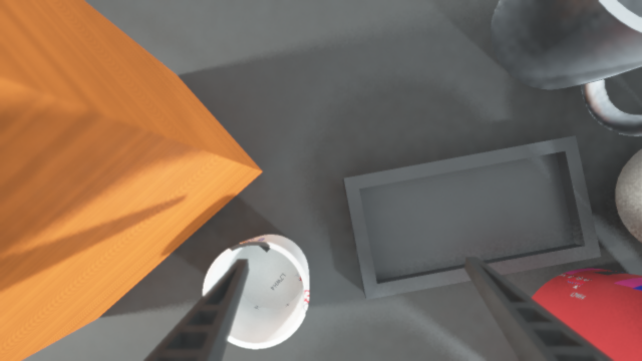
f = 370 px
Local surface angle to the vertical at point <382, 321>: 90 deg
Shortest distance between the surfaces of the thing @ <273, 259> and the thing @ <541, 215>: 2.8cm
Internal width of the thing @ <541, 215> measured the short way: 5.1cm
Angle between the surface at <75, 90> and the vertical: 0 deg
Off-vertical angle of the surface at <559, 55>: 3 deg
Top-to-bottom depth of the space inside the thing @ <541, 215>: 0.8cm
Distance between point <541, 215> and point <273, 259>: 15.1cm
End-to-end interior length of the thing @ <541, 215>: 11.2cm
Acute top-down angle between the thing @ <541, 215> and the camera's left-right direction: 10 deg
